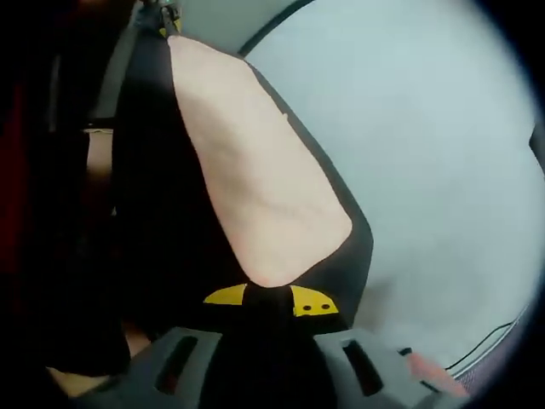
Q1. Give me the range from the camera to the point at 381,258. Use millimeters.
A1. 620

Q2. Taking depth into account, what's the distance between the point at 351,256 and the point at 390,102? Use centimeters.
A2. 62.1

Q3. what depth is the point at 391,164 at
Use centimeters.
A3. 56.3

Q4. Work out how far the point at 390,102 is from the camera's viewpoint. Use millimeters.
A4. 513

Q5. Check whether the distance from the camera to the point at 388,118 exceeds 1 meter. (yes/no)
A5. no

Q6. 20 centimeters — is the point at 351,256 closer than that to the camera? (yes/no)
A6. no

